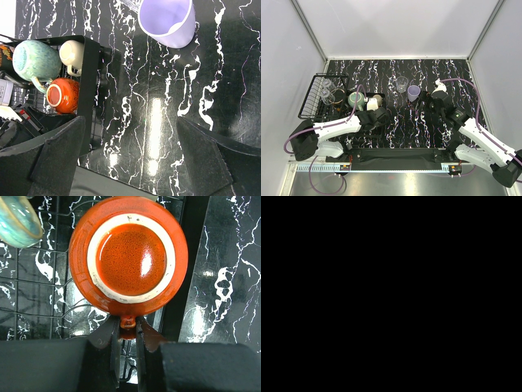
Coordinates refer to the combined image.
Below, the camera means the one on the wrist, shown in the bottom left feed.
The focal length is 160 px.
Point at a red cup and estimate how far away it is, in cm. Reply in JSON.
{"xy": [130, 257], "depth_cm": 9.0}
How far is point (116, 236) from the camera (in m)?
0.09
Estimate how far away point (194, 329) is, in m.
0.21
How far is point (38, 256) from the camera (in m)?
0.18
